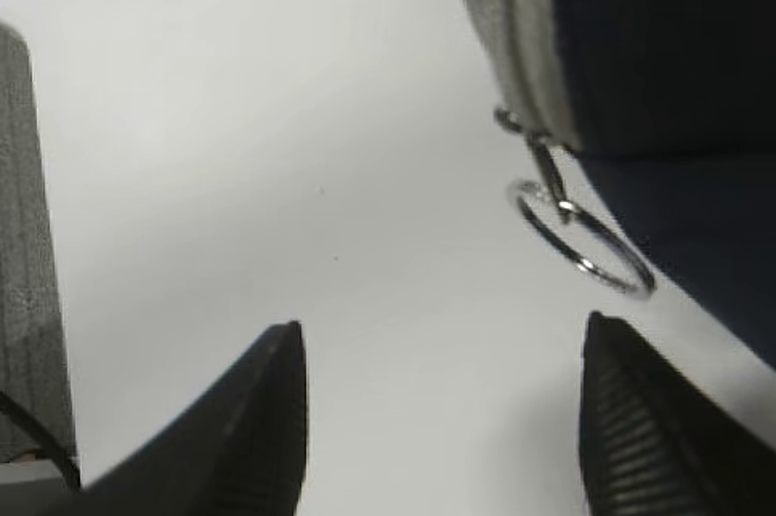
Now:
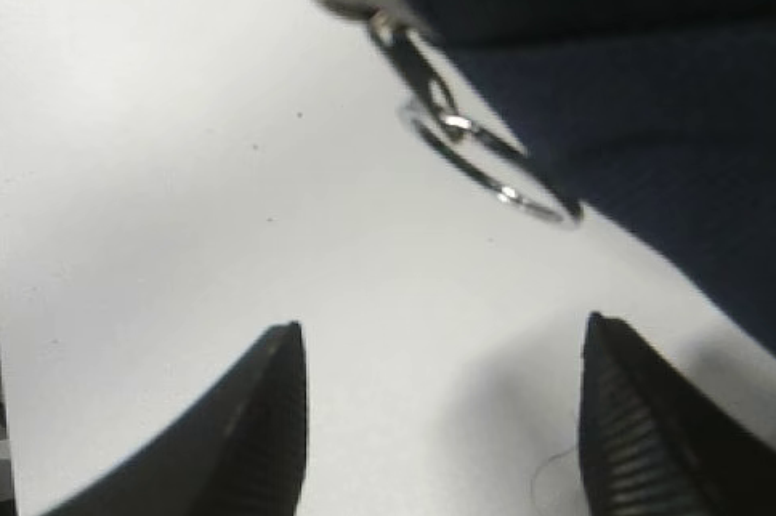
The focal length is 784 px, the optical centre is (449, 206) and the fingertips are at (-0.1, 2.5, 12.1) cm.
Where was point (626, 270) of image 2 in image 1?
[687, 337]
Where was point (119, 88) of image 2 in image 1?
[186, 134]
